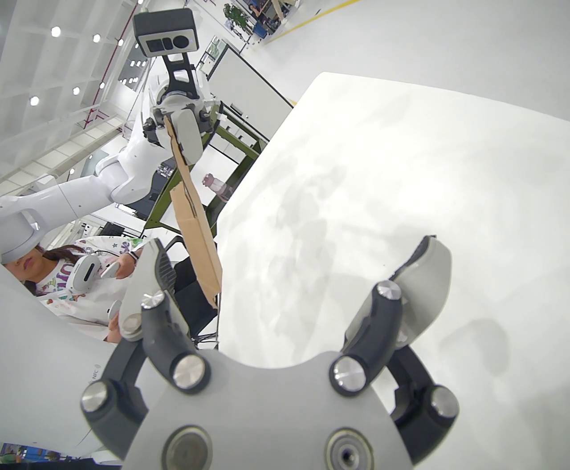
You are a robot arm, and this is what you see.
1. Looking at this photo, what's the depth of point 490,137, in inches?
I'd estimate 8.1 in.
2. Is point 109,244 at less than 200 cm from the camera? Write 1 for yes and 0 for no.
1
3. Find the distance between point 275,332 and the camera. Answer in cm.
Approximately 33.8 cm.
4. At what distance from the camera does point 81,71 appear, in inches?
162.5 in from the camera.
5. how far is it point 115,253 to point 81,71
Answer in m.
Around 5.931 m, point to point.
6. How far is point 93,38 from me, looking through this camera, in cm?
It's roughly 392.8 cm from the lens.
